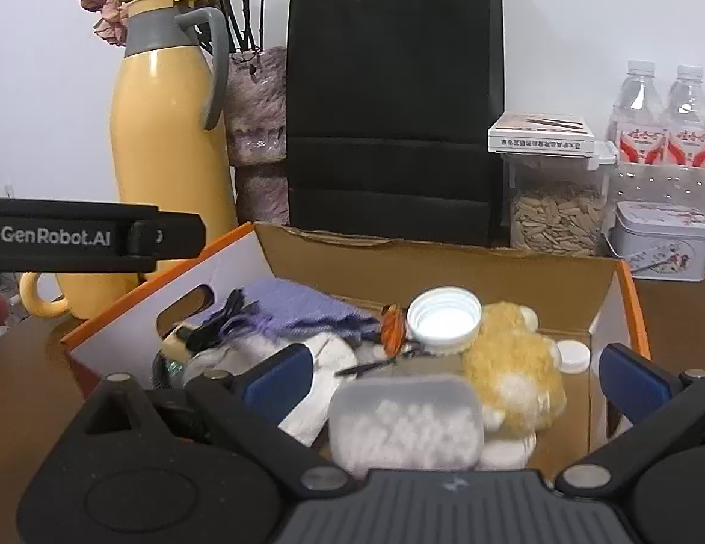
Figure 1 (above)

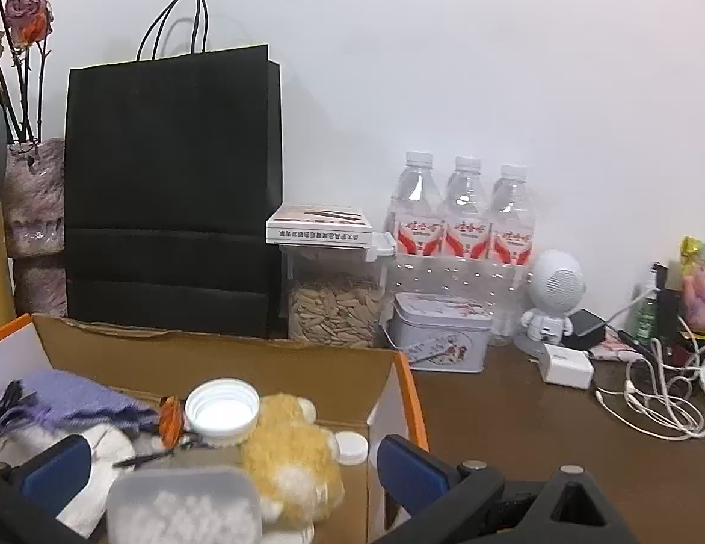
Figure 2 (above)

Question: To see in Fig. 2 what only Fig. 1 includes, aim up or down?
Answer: Down.

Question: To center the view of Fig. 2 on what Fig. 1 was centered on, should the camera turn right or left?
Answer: Left.

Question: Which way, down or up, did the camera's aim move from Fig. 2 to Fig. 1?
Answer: Down.

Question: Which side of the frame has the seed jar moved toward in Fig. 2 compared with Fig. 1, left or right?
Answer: Left.

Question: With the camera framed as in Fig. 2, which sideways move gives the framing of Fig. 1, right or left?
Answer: Left.

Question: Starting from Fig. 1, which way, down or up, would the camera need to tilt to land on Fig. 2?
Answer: Up.

